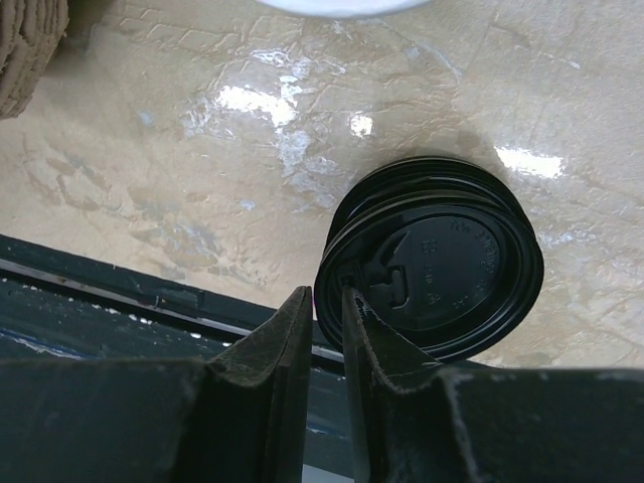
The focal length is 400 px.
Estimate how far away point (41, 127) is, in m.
0.227
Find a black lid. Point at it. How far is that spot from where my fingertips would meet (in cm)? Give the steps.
Where the fingertips would meet: pixel (326, 295), depth ≈ 14.9 cm
Black lid: pixel (430, 235), depth ≈ 16.0 cm
Ahead = object depth - fingertip depth = 16.0 - 14.9 = 1.1 cm
Right of the fingertips ≈ 4.2 cm
Down from the fingertips ≈ -2.3 cm
Distance = sqrt(ahead^2 + right^2 + down^2) = sqrt(1.1^2 + 4.2^2 + (-2.3)^2) = 4.9 cm
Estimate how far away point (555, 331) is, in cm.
22.1
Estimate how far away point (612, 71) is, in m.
0.154
